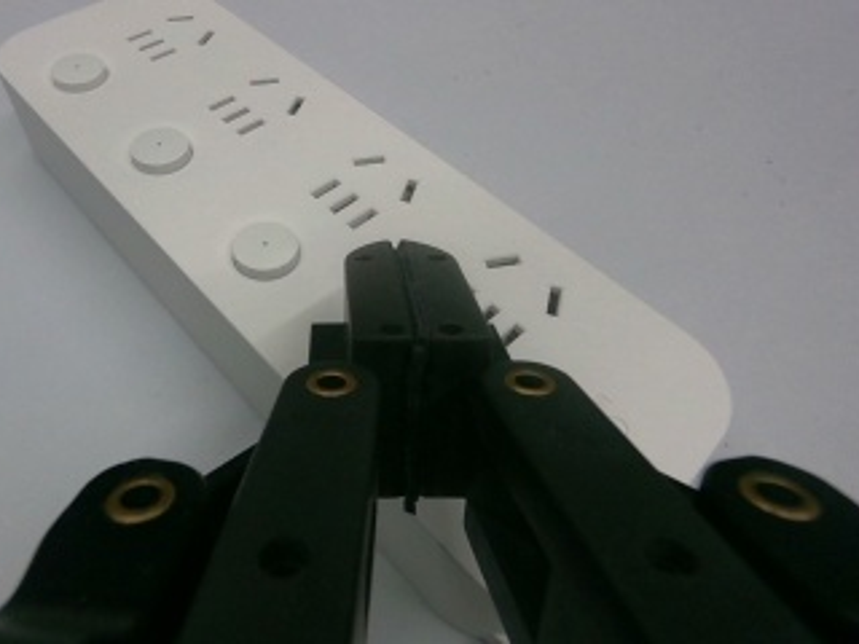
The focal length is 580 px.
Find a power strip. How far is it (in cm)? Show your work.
Position in the image: (237, 173)
Opposite edges: (250, 402), (426, 151)
Apparent size = √((426 − 250)² + (402 − 151)²) = 307 px
True size ≈ 7.5 cm
Distance from the camera = focal length × true size ÷ apparent size = 580 × 7.5 ÷ 307 = 14.2 cm
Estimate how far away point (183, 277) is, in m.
0.124
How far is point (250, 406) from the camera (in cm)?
13.7
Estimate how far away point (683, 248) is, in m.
0.172
